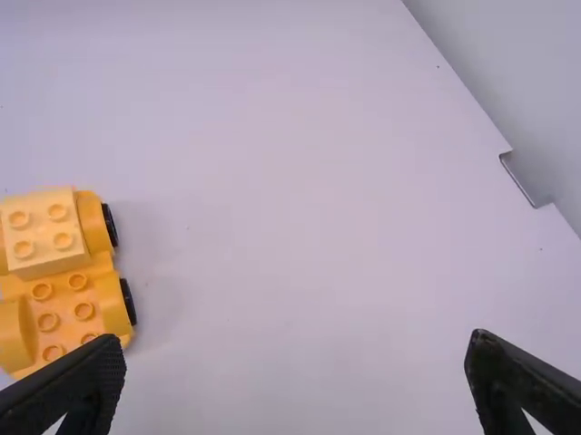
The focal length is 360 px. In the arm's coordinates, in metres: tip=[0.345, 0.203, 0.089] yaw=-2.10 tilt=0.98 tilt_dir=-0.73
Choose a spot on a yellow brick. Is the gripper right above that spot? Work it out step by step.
Yellow brick: pixel (41, 227)
Where the gripper would land: (231, 385)
Offset right in the picture ~ -0.103 m
Offset up in the picture ~ 0.066 m
Picture right, in the arm's axes = (cos(yaw), sin(yaw)) = (cos(-2.10), sin(-2.10)) = (-0.505, -0.863)
Picture up, in the arm's axes = (-sin(yaw), cos(yaw)) = (0.863, -0.505)
Move = offset right * picture right + offset up * picture up = -0.103 * (-0.505, -0.863) + 0.066 * (0.863, -0.505) = (0.109, 0.056) m
Goal = tip + move = (0.345, 0.203) + (0.109, 0.056) = (0.454, 0.259) m
Length of the move = sqrt(0.109**2 + 0.056**2) = 0.123 m
Lined up (within 0.02 m)? 0.123 >= 0.02, so no
